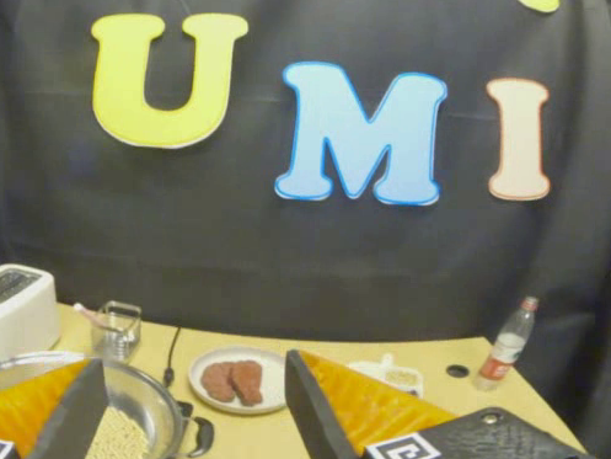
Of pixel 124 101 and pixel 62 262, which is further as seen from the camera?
pixel 62 262

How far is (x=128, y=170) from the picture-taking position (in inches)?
29.66

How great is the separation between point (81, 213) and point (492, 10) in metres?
1.108

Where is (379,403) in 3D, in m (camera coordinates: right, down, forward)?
(0.027, 0.063, 0.114)

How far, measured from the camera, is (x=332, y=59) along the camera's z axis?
73.0cm

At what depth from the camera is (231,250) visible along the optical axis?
2.730 feet

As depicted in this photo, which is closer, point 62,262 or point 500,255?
point 62,262

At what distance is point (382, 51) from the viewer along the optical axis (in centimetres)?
73.5

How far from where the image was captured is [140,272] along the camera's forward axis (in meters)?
0.827

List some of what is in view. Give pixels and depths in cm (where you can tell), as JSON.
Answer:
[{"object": "water bottle", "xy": [507, 346]}, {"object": "wire basket", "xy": [116, 329]}, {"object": "steel pot", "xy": [127, 423], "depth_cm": 45.6}, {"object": "black cord", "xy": [169, 369]}]

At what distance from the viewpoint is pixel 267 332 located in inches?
35.53

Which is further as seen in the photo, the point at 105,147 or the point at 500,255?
the point at 500,255

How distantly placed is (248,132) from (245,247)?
276 mm

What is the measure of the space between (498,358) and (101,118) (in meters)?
0.994

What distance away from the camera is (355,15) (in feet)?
2.312

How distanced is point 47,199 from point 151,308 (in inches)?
14.94

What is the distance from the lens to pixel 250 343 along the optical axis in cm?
85.6

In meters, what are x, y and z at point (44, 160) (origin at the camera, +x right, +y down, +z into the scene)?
(-0.574, -0.162, 0.720)
